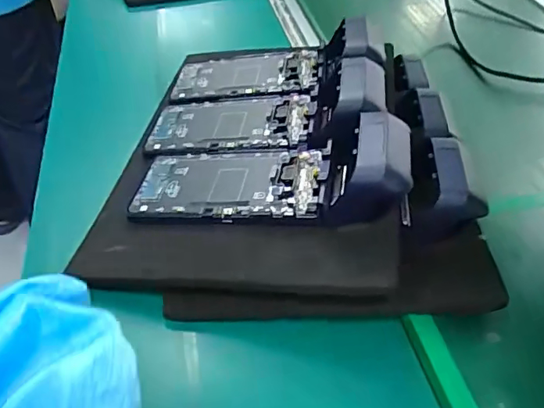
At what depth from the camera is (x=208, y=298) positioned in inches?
14.60

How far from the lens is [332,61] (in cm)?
49.1

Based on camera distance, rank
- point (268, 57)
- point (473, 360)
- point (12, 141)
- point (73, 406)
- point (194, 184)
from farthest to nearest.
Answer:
point (12, 141) > point (268, 57) > point (194, 184) > point (473, 360) > point (73, 406)

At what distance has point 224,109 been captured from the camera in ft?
1.597

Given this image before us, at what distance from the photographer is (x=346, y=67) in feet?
1.402

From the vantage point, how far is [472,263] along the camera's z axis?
0.374 m

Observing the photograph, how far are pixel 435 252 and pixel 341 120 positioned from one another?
0.416ft

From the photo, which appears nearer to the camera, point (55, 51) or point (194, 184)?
point (194, 184)

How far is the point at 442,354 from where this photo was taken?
1.112ft

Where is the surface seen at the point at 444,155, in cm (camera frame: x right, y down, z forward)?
(13.3, -3.8, 38.3)

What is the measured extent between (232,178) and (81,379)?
209 millimetres

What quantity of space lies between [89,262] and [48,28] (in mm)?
713

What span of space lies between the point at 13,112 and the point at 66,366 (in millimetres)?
801

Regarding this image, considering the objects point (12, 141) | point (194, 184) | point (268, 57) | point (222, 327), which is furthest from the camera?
point (12, 141)

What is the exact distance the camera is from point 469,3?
84.7 centimetres

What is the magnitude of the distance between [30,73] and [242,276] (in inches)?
30.34

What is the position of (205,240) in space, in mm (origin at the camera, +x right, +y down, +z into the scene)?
(-51, 28, 379)

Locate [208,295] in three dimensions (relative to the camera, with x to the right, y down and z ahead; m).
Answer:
(-0.048, 0.069, 0.372)

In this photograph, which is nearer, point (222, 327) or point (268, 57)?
point (222, 327)

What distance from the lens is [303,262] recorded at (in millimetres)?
343

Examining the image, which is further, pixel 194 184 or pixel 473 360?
pixel 194 184

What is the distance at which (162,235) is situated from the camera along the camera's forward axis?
39.0 cm

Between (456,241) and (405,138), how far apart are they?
0.092m
